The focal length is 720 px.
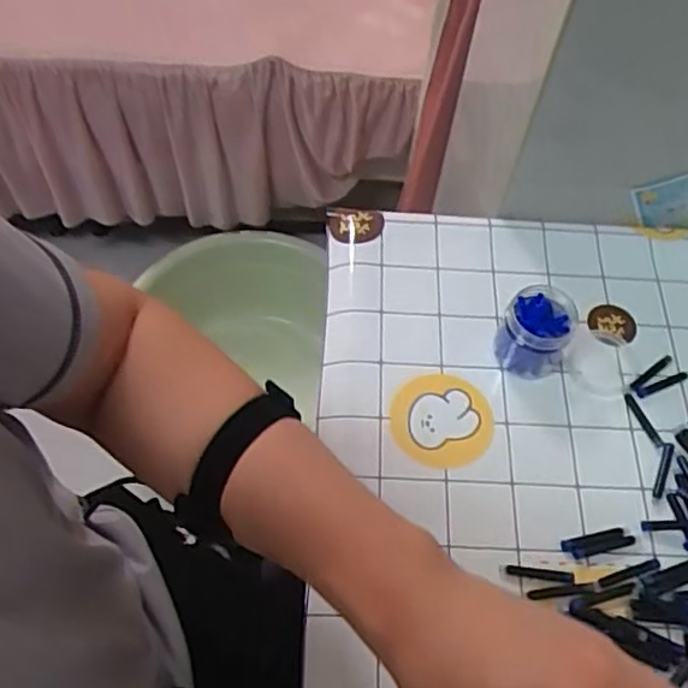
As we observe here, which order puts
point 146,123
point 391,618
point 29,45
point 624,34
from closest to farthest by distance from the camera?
point 391,618 < point 624,34 < point 29,45 < point 146,123

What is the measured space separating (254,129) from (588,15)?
2.399 ft

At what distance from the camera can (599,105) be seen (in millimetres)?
593

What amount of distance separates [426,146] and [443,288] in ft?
1.912

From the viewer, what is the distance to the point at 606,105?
23.41 inches

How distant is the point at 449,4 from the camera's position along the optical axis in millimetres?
973

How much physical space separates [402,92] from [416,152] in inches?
4.15

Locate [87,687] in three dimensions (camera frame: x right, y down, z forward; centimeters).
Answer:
(-13.9, 18.5, 39.0)

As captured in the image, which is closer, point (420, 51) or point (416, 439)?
point (416, 439)

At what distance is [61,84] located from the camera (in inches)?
43.65

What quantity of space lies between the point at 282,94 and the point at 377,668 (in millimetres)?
864

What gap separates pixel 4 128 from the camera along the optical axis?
120.8 cm

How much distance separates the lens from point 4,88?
1132 millimetres

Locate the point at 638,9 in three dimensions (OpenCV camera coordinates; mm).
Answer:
(210, -239, 512)

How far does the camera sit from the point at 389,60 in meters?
1.130

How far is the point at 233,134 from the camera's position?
1.173m

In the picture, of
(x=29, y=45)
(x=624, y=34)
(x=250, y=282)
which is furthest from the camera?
(x=250, y=282)

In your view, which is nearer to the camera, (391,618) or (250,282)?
(391,618)

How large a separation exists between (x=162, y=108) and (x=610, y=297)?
2.634 feet

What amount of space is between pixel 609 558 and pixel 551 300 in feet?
0.631

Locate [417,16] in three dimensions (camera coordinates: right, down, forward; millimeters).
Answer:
(116, -512, 1122)

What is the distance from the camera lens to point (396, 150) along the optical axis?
1.151 metres

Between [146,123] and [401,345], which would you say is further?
[146,123]
